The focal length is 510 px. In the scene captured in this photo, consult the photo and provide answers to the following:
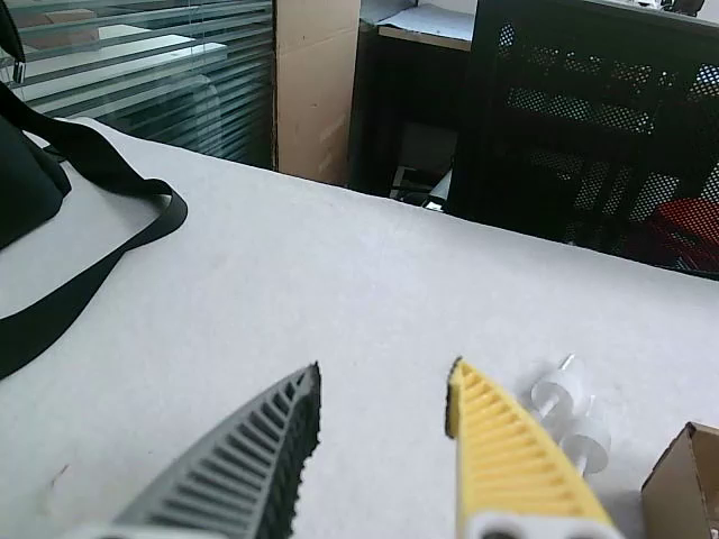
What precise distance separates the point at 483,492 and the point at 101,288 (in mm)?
309

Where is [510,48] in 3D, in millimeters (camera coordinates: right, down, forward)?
(147, -218, 497)

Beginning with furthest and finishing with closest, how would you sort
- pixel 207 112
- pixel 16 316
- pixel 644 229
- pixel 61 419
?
1. pixel 207 112
2. pixel 644 229
3. pixel 16 316
4. pixel 61 419

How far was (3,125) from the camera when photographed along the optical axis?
0.33 meters

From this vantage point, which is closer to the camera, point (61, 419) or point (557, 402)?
point (61, 419)

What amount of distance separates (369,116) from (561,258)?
50.71 inches

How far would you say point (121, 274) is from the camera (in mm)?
345

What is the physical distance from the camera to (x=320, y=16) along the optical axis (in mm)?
1046

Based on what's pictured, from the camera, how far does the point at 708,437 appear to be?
217 mm

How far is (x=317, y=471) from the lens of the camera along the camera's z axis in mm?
240

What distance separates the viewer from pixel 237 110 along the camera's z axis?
102.1 cm

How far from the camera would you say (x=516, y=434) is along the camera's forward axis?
10.0 cm

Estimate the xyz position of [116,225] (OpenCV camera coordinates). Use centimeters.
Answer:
(-18.9, -3.6, 39.4)

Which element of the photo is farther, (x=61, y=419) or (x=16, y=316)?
(x=16, y=316)

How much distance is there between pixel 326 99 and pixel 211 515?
118.5cm

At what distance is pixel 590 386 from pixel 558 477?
0.25 m

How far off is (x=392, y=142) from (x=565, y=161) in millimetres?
1370

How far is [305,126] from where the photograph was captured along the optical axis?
43.55 inches

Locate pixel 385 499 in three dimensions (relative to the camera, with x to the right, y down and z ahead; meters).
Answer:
(0.012, 0.104, 0.232)

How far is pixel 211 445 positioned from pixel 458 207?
0.62m

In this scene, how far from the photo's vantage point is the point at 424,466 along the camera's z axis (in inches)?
9.80

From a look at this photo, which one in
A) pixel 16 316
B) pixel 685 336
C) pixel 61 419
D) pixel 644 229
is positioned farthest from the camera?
pixel 644 229

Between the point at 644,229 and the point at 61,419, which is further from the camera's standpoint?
the point at 644,229
